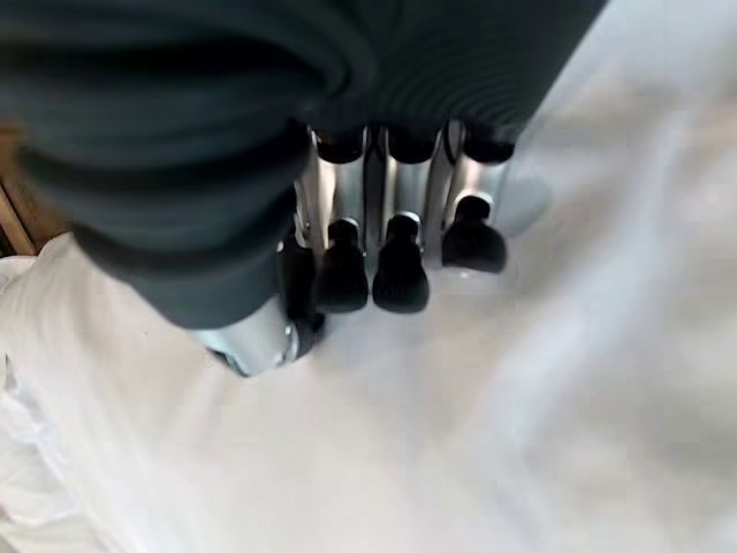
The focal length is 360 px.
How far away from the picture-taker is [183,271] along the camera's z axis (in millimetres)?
67

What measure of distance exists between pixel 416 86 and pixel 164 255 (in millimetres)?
57

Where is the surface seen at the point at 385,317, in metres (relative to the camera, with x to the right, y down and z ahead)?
(0.014, 0.010, 0.153)

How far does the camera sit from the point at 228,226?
6.3 cm

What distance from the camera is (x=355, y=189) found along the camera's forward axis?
0.11m

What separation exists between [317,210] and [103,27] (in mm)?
83

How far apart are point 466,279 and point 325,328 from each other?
0.06m

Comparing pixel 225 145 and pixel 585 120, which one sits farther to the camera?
pixel 585 120

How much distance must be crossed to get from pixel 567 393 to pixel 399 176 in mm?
95

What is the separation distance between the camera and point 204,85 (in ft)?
0.15

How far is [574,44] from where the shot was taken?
64 millimetres

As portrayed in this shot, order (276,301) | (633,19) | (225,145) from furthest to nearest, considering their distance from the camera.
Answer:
(633,19) > (276,301) > (225,145)

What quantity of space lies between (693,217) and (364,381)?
136 mm

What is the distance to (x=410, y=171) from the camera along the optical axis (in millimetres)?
108

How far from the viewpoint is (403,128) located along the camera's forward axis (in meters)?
0.10

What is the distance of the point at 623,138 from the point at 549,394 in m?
0.10

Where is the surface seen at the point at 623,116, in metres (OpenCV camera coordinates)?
(0.103, -0.067, 0.138)

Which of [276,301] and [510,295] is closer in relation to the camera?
[276,301]

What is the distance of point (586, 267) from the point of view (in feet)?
0.43

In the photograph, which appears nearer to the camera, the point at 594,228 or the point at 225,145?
the point at 225,145

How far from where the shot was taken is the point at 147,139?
4.9 cm

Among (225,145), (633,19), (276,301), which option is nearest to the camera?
(225,145)

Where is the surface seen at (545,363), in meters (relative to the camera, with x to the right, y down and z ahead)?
(0.069, 0.025, 0.129)
